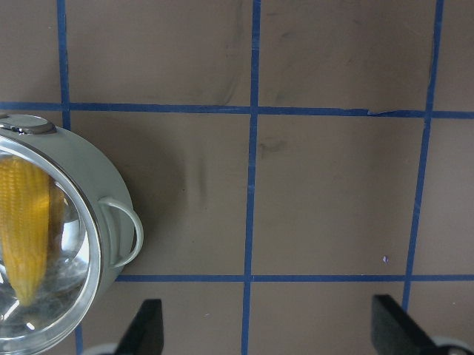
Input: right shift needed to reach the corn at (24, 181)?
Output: no
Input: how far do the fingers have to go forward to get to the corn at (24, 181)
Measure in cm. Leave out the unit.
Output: 20.7
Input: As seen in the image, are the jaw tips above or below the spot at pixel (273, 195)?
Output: below
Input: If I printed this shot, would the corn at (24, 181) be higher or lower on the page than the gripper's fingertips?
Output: higher
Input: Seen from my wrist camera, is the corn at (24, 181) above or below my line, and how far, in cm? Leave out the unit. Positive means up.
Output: +3.5
